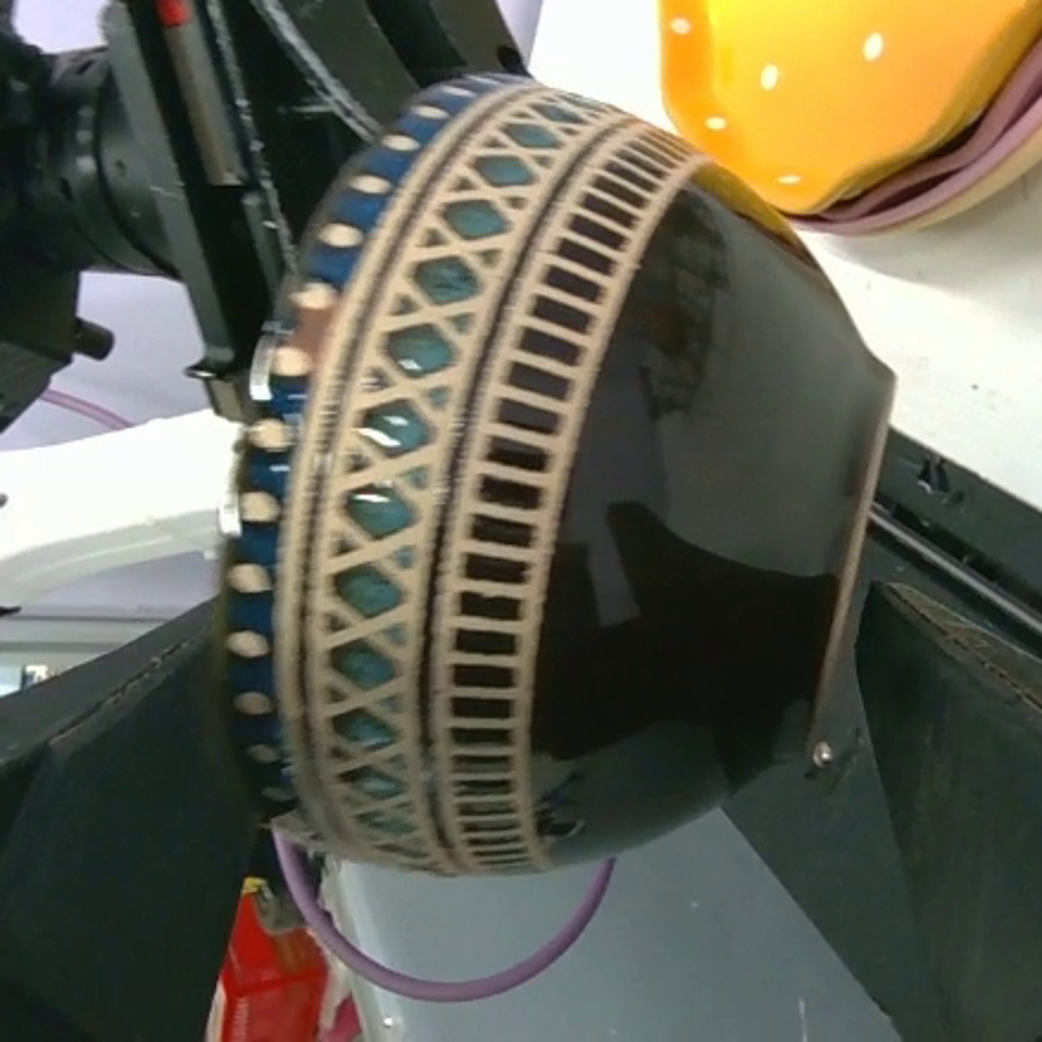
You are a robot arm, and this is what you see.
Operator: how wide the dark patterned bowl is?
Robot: About 6.8 cm
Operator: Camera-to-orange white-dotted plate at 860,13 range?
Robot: About 31.4 cm
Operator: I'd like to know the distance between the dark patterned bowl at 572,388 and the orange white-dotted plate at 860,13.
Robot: About 26.5 cm
